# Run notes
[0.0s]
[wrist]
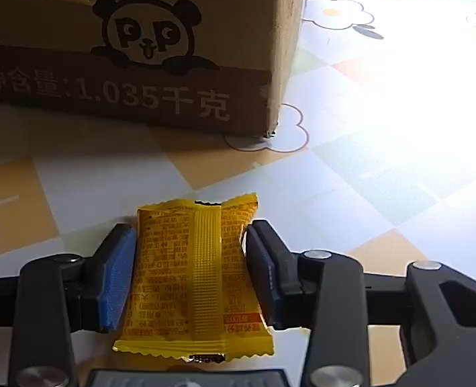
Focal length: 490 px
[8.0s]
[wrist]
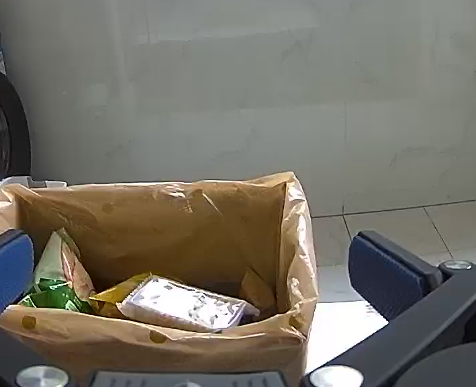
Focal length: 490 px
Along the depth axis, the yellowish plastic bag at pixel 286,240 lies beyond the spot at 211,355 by 0.09 metres.
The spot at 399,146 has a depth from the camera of 1.62 metres.
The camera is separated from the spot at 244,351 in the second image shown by 0.29 metres.
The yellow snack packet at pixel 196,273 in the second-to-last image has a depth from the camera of 0.14 metres.
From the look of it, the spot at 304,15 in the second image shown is 1.42 metres from the camera.
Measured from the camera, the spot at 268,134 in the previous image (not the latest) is 0.22 metres away.
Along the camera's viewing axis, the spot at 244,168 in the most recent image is 1.66 metres out.
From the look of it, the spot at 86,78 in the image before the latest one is 0.21 metres from the camera.
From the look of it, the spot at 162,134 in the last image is 1.60 metres from the camera.
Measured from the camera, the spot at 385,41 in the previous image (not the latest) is 0.29 metres away.
